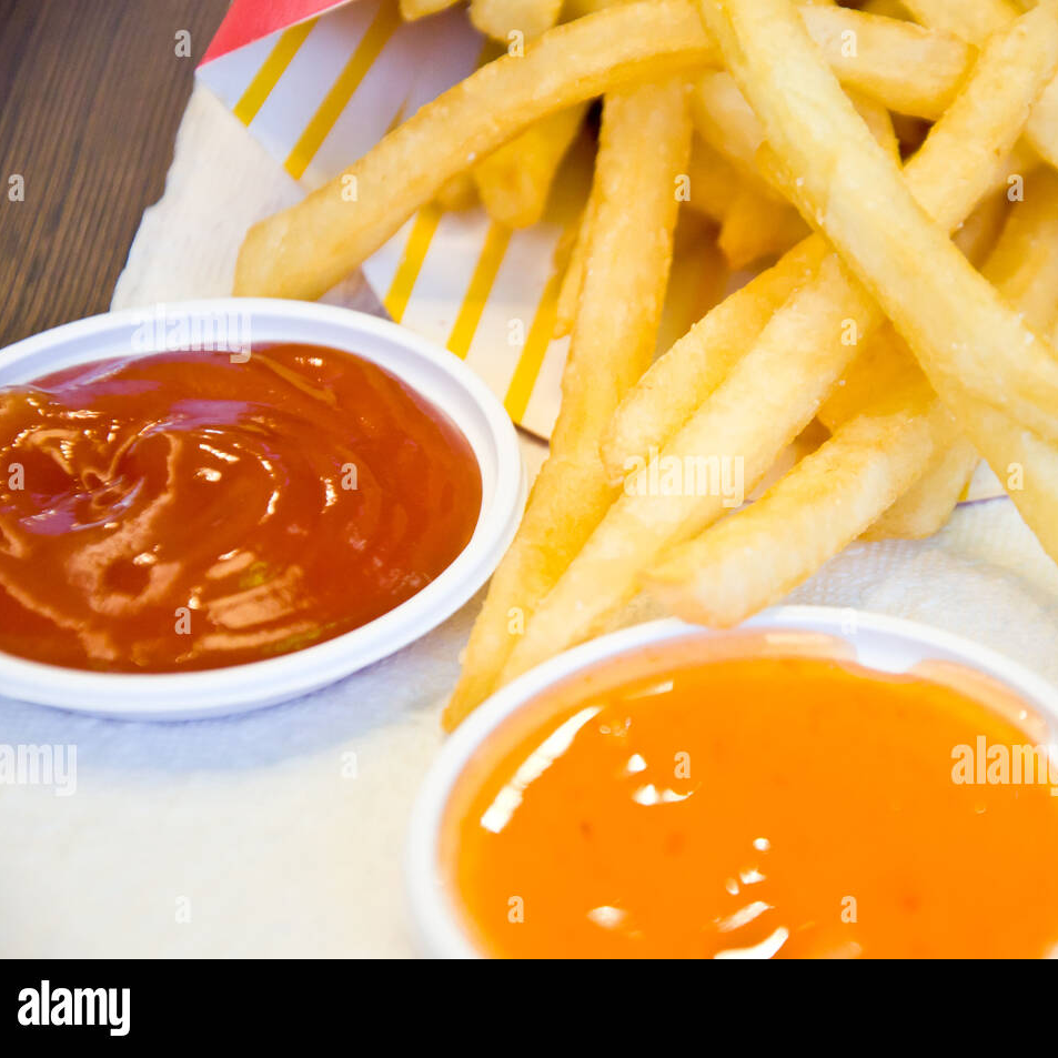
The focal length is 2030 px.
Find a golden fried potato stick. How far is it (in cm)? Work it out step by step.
Position in the image: (593, 366)
Endpoints: (454, 725), (674, 78)
Size in the image = √((674 − 454)² + (725 − 78)²) = 683 px
Actual size ≈ 7.3 cm
Distance = focal length × actual size ÷ size in the image = 2030 × 7.3 ÷ 683 = 21.7 cm
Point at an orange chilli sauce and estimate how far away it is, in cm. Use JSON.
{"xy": [761, 814], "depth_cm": 17.3}
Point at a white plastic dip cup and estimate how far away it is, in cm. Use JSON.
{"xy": [872, 653], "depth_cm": 19.3}
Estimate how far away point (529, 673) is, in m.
0.190
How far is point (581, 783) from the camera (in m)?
0.179
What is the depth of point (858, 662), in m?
0.192
